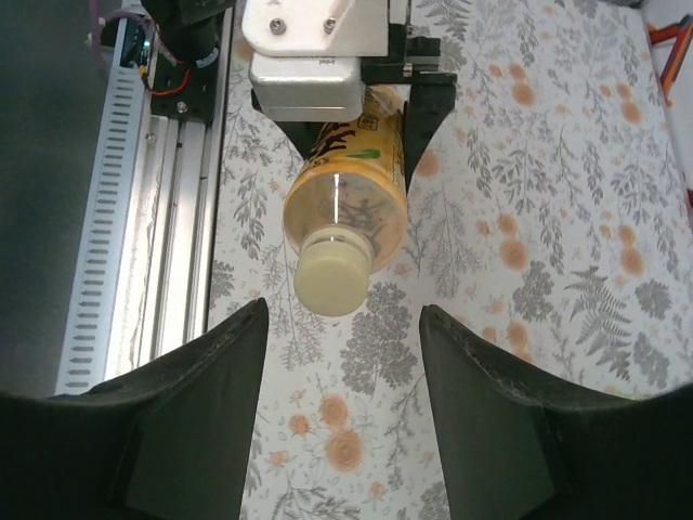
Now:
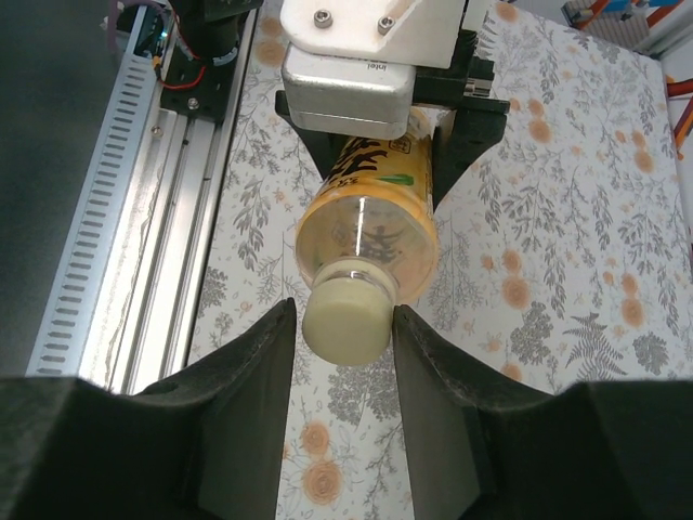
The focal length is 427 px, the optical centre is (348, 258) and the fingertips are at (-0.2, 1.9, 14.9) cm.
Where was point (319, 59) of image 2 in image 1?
[279, 60]
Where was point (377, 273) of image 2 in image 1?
[352, 236]
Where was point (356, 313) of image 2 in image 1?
[335, 268]
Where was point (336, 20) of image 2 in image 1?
[288, 26]
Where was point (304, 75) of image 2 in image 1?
[268, 76]
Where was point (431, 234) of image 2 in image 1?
[398, 199]
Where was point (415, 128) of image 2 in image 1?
[383, 105]
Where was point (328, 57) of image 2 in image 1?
[286, 59]
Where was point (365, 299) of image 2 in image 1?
[343, 256]
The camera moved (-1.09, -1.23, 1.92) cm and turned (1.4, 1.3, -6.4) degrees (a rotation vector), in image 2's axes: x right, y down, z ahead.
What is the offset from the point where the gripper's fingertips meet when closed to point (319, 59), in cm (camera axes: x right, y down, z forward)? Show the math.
In image 1: (279, 60)
Lens distortion: small
Corrected for the turn = (279, 60) rotated by (-1.4, -1.3, 6.4) degrees = (292, 65)
Disparity in x = 292 - 319 = -27 px
Pixels from centre = 292 - 348 = -56 px
Depth = (focal length * move right - pixels from centre * move ahead) / disparity = (427 * (-1.09) - (-56) * 1.92) / (-27) = (-465.43 - (-107.52)) / (-27) = -357.91 / (-27) = 13.3 cm
Right of the camera = (x - centre x) * depth / focal length = (319 - 348) * 13.3 / 427 = -0.9 cm
Down from the camera = (y - centre y) * depth / focal length = (59 - 258) * 13.3 / 427 = -6.2 cm
From the fingertips = (right, down, depth) - fingertips = (-0.9, -6.2, 13.3) - (-0.2, 1.9, 14.9) = (-0.7, -8.1, -1.6) cm
Would closing now pinch that exact spot? no
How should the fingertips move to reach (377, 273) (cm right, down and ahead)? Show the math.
In image 1: (352, 236)
Lens distortion: small
Corrected for the turn = (352, 236) rotated by (-1.4, -1.3, 6.4) degrees = (344, 246)
Disparity in x = 344 - 377 = -33 px
Pixels from centre = 344 - 348 = -4 px
Depth = (focal length * move right - pixels from centre * move ahead) / disparity = (427 * (-1.09) - (-4) * 1.92) / (-33) = (-465.43 - (-7.68)) / (-33) = -457.75 / (-33) = 13.9 cm
Right of the camera = (x - centre x) * depth / focal length = (377 - 348) * 13.9 / 427 = 0.9 cm
Down from the camera = (y - centre y) * depth / focal length = (273 - 258) * 13.9 / 427 = 0.5 cm
From the fingertips = (right, down, depth) - fingertips = (0.9, 0.5, 13.9) - (-0.2, 1.9, 14.9) = (1.1, -1.4, -1.0) cm
Would closing now pinch that exact spot? maybe
